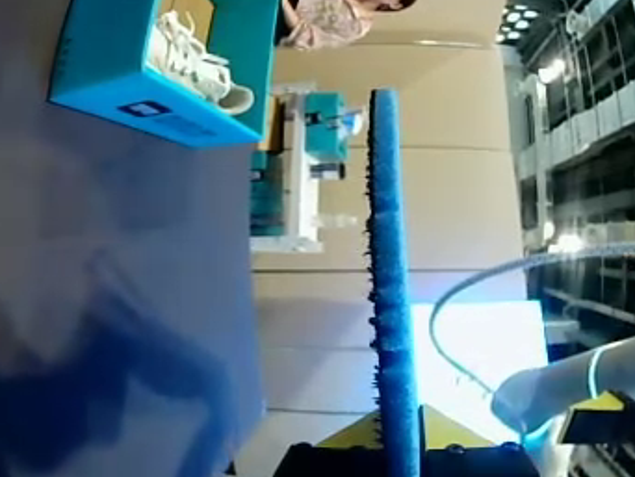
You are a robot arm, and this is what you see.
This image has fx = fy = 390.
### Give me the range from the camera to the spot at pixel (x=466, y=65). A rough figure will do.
2.4 meters.

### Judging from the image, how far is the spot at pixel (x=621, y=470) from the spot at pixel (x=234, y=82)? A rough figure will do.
6.4 meters.

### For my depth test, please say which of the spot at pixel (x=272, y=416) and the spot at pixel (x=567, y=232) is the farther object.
The spot at pixel (x=567, y=232).

